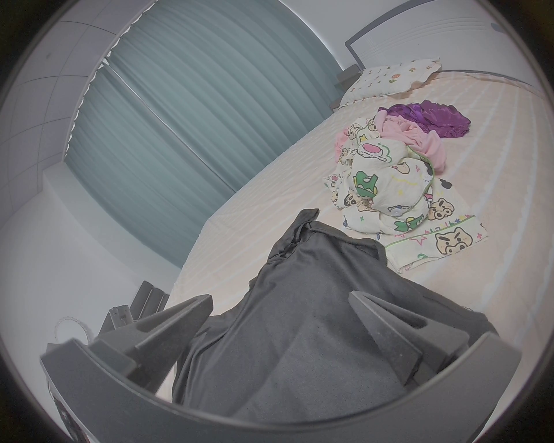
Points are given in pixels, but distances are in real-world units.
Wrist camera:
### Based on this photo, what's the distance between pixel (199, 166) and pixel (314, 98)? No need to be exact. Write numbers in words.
One thousand three hundred fifty millimetres.

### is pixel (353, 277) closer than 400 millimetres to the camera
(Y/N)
Y.

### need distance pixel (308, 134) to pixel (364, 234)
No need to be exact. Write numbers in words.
One thousand forty-nine millimetres.

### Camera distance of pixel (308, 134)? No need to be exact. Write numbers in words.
One thousand thirteen millimetres.

